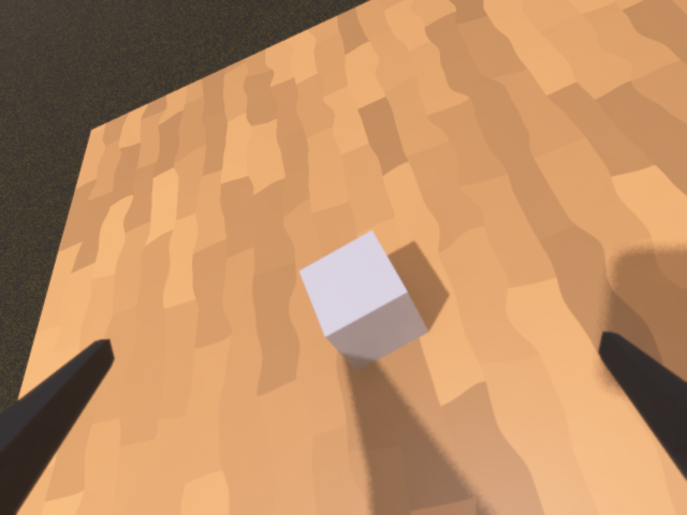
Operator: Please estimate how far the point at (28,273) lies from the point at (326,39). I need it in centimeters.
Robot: My estimate is 177.4 cm.
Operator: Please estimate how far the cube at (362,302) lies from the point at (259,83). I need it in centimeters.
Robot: My estimate is 19.2 cm.
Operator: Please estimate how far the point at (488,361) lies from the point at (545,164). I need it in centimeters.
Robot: My estimate is 8.0 cm.
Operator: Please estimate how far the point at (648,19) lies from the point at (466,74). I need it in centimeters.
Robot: My estimate is 7.5 cm.
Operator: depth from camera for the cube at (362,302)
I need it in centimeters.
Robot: 14.6 cm from the camera.
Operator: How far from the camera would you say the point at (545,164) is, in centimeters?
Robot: I'd say 18.3 cm.
